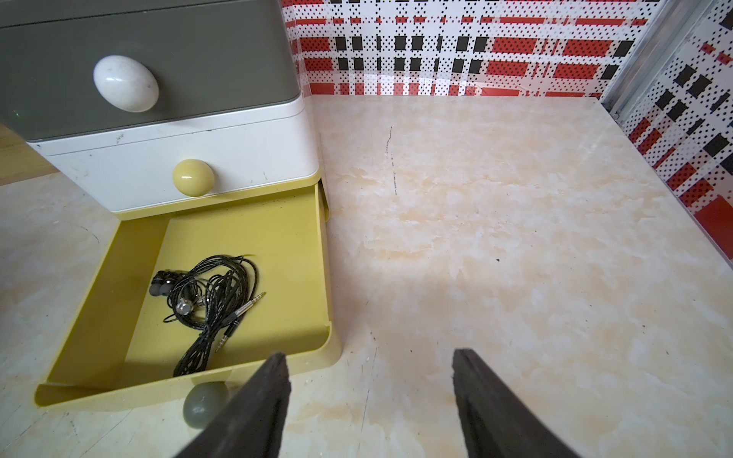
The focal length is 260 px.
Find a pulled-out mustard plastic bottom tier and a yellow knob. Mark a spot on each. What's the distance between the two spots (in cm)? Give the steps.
Pulled-out mustard plastic bottom tier: pixel (120, 353), depth ≈ 23.0 cm
Yellow knob: pixel (192, 172), depth ≈ 20.5 cm
Offset in the image plane ≈ 16.8 cm
Depth offset = 23.0 - 20.5 = 2.5 cm
Total distance = √(offset in the image plane² + depth offset²) = √(16.8² + 2.5²) = 17.0 cm
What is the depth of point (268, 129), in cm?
20.8
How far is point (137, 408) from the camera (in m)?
0.215
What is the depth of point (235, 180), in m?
0.236
